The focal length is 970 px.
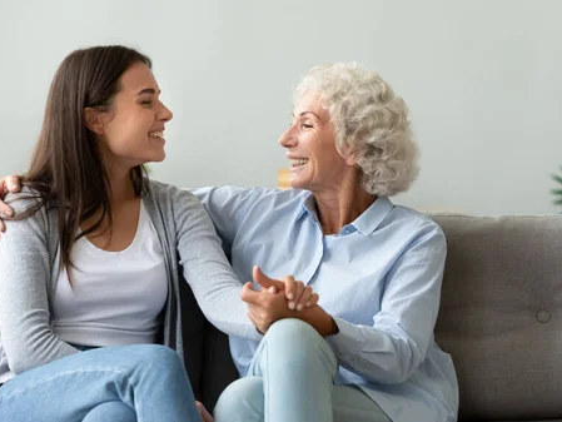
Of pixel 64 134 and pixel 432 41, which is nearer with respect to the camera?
pixel 64 134

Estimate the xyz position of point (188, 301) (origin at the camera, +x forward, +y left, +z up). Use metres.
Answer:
(2.30, 0.22, -0.21)

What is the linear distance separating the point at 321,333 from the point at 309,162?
20.5 inches

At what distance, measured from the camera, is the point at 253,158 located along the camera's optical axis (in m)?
5.20

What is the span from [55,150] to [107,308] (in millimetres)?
361

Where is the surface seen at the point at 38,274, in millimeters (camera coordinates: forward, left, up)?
(2002, 496, -131)

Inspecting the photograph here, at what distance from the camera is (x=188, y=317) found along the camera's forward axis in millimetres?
2299

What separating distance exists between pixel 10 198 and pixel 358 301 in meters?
0.77

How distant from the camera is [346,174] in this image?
2.26 m

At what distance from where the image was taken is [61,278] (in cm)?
205

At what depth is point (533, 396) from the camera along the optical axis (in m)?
2.28

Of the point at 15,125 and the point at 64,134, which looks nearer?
the point at 64,134

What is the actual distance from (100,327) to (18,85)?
3.49 m

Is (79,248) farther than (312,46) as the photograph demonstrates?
No

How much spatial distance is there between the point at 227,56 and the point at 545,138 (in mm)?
1766

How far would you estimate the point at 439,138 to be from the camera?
5.18 metres

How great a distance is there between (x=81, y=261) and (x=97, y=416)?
0.43 meters

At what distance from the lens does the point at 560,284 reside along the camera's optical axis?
2345 millimetres

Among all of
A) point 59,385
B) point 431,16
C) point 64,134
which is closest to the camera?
point 59,385

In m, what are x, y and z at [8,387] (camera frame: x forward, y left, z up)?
(1.90, 0.53, -0.34)

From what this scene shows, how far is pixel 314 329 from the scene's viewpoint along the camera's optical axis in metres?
1.77

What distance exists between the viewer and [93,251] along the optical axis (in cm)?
208

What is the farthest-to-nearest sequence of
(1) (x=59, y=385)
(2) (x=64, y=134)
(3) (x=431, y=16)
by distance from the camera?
(3) (x=431, y=16), (2) (x=64, y=134), (1) (x=59, y=385)
